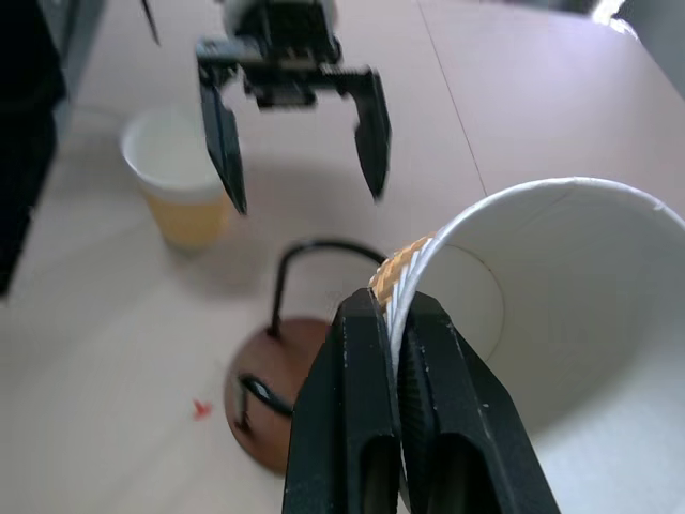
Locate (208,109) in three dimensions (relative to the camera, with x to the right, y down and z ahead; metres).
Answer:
(-0.064, -0.074, 0.211)

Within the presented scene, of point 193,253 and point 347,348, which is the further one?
point 193,253

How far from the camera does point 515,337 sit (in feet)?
0.451

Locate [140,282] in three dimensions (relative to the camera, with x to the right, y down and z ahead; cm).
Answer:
(-14.4, 1.8, 31.0)

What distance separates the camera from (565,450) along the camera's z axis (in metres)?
0.111

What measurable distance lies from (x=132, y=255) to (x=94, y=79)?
0.666ft

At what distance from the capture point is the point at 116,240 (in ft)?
1.056

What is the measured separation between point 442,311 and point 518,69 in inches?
24.27

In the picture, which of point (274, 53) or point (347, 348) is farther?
point (274, 53)

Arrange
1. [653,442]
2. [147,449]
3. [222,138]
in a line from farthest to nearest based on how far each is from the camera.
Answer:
1. [147,449]
2. [222,138]
3. [653,442]

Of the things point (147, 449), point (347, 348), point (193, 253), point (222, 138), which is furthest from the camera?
point (193, 253)

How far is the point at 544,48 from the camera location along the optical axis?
0.622 metres

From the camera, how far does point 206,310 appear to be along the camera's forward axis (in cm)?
31.0

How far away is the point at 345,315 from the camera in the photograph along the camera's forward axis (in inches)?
2.88

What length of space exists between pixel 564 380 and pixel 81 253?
32.0 cm

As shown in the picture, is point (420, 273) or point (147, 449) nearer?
point (420, 273)

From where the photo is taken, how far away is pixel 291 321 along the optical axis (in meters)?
0.307

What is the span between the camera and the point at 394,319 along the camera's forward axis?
2.86 inches

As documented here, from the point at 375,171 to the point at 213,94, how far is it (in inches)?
3.70

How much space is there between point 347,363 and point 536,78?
634 mm

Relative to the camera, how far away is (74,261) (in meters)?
0.306

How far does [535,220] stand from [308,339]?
23.2cm

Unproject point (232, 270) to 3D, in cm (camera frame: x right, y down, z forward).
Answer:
(-8.1, 1.0, 33.0)
